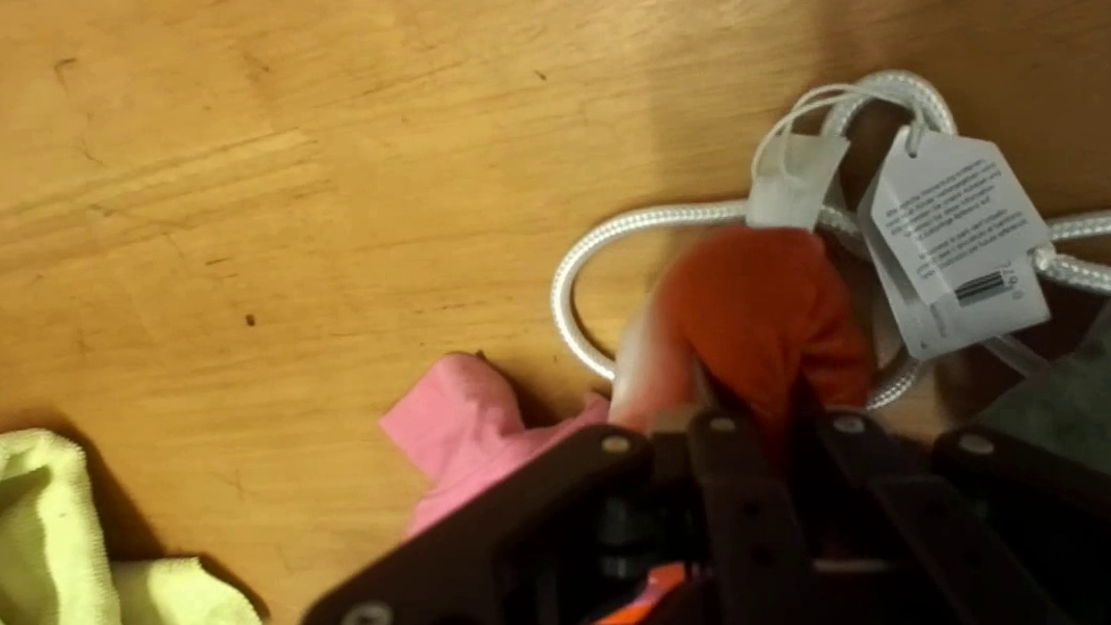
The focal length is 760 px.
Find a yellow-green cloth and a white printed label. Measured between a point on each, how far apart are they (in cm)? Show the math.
Yellow-green cloth: at (35, 597), depth ≈ 34.5 cm
White printed label: at (954, 215), depth ≈ 17.5 cm
Difference across the image ≈ 37.2 cm
Depth difference = 34.5 - 17.5 = 17.0 cm
Total distance = √(difference across the image² + depth difference²) = √(37.2² + 17.0²) = 40.9 cm
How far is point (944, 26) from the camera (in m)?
0.18
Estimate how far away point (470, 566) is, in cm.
9.3
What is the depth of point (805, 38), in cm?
18.9
